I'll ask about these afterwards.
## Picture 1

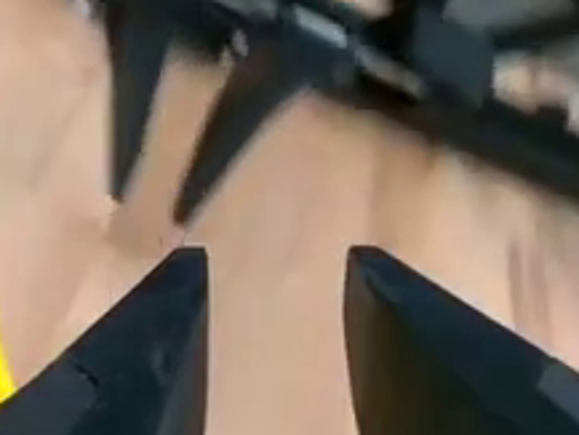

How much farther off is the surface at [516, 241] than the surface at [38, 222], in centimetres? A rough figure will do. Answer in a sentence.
Relative to the surface at [38, 222], the surface at [516, 241] is further back by 16 centimeters.
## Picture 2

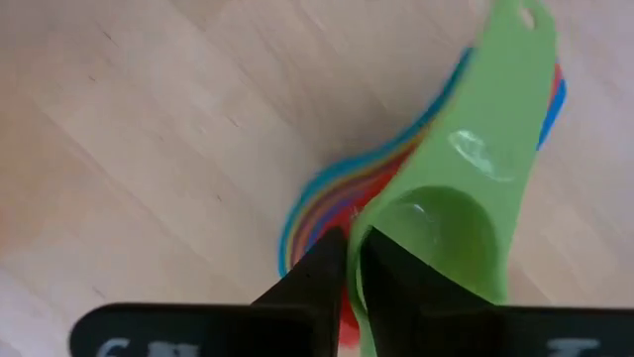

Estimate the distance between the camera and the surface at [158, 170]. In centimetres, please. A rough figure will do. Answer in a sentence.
Looking through the camera, the surface at [158, 170] is about 19 centimeters away.
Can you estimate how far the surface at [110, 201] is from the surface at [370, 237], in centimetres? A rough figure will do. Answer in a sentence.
As the crow flies, the surface at [370, 237] to the surface at [110, 201] is 18 centimeters.
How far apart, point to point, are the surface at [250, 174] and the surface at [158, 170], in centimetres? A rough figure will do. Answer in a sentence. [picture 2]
distance from the surface at [250, 174] to the surface at [158, 170] is roughly 5 centimeters
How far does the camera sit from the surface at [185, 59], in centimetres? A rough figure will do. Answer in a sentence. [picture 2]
From where the picture was taken, the surface at [185, 59] is about 18 centimeters away.
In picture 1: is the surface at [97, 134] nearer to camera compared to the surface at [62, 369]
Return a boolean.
False
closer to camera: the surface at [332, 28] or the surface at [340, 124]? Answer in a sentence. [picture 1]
Between the surface at [340, 124] and the surface at [332, 28], the nearer to the camera turns out to be the surface at [332, 28].
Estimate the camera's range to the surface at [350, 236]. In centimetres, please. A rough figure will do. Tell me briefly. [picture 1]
The scene depth at the surface at [350, 236] is 53 centimeters.
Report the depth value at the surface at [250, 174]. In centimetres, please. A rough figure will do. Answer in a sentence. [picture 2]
The camera's distance to the surface at [250, 174] comes out to 19 centimeters.
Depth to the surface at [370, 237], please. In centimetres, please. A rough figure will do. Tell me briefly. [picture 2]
The depth of the surface at [370, 237] is 9 centimeters.
